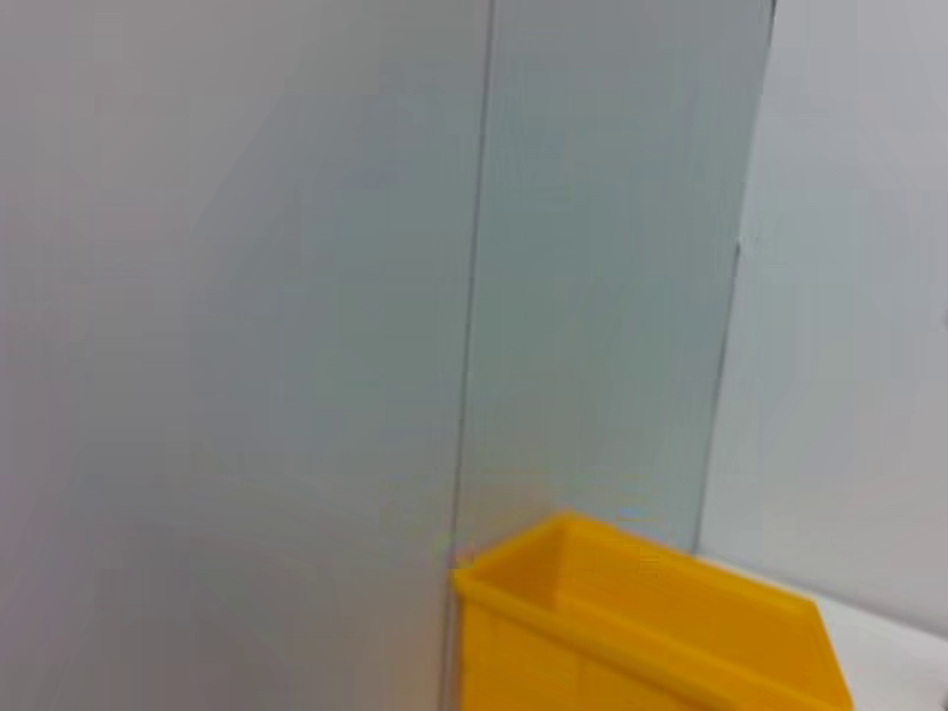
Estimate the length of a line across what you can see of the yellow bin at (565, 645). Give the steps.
True size ≈ 22.4 cm
Edges: (462, 612), (818, 612)
Apparent size = 818 - 462 = 356 px
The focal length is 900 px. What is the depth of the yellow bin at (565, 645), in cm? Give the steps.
Depth = focal length * true size / apparent size = 900 * 22.4 / 356 = 56.6 cm
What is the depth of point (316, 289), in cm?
43.9
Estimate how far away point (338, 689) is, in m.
0.51
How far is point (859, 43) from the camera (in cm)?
76.2
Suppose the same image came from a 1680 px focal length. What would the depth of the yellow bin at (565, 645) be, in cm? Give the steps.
Depth = focal length * true size / apparent size = 1680 * 22.4 / 356 = 105.7 cm
